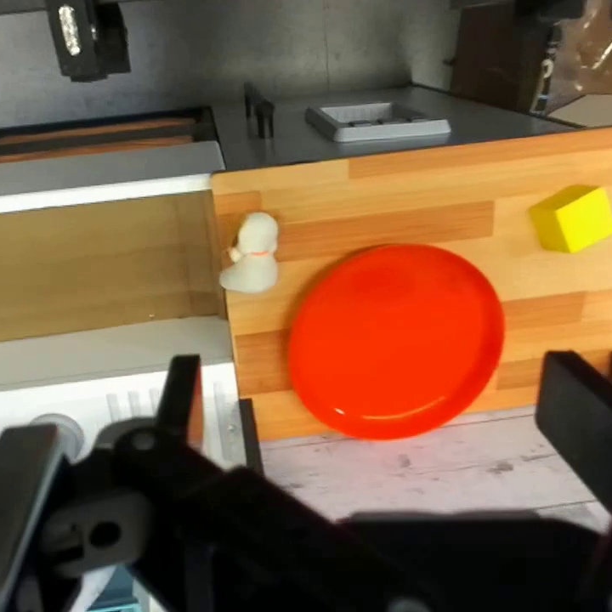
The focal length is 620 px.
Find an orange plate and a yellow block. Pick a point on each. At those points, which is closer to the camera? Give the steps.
Orange plate: pixel (394, 339), depth: about 52.5 cm
Yellow block: pixel (574, 218), depth: about 46.4 cm
Depths: 46.4 < 52.5
Answer: yellow block
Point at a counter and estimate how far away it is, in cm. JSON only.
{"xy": [404, 184], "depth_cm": 48.1}
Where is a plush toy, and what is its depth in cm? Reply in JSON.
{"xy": [254, 255], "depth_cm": 44.8}
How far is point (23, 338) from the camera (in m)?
0.610
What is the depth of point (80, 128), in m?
0.901
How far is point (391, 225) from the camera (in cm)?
49.4
